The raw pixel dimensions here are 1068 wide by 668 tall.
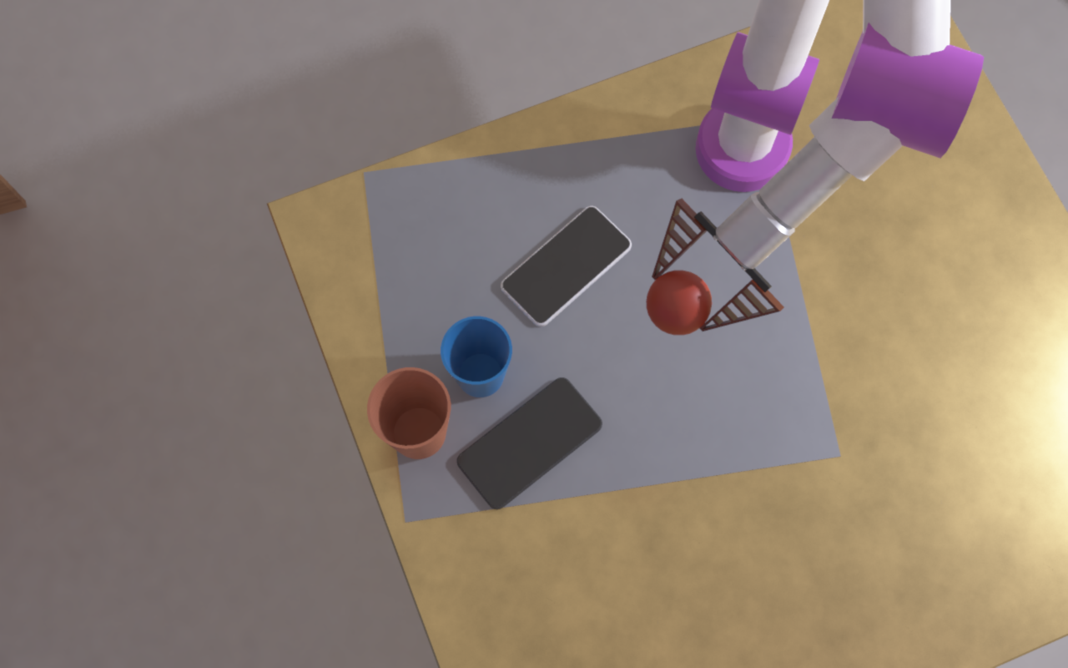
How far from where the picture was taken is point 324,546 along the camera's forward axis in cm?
203.9

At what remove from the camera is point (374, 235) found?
1403 millimetres

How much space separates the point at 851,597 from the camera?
1274 millimetres

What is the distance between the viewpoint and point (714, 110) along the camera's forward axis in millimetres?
1412

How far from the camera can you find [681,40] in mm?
2338

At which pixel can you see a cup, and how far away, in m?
[476,355], 1.353 m

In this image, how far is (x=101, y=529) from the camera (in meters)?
2.05

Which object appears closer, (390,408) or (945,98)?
(945,98)

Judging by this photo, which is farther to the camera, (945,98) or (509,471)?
(509,471)

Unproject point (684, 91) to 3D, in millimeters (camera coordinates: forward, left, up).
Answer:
(1461, -180, 290)

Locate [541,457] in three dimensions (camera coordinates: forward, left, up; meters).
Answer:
(1.312, -0.009, -0.133)

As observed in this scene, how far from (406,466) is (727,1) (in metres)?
1.41

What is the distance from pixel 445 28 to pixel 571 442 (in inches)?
49.83

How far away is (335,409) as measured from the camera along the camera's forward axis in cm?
211.3

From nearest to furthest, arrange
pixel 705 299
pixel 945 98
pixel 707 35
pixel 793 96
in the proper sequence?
pixel 945 98 < pixel 705 299 < pixel 793 96 < pixel 707 35

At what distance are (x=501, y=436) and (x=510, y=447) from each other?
0.02m

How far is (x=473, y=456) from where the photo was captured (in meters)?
1.31

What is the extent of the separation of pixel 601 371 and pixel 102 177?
1296 mm
